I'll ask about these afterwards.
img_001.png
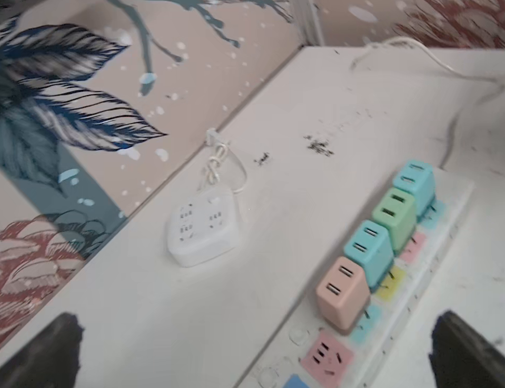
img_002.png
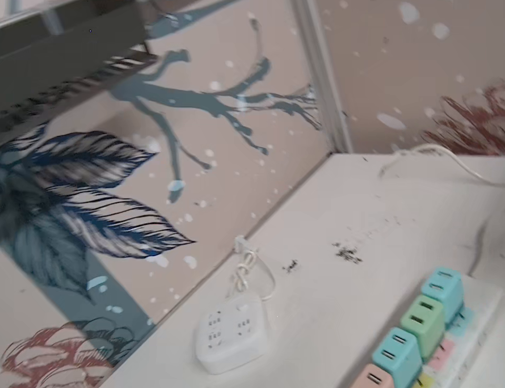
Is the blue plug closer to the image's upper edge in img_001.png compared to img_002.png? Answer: yes
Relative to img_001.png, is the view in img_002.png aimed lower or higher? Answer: higher
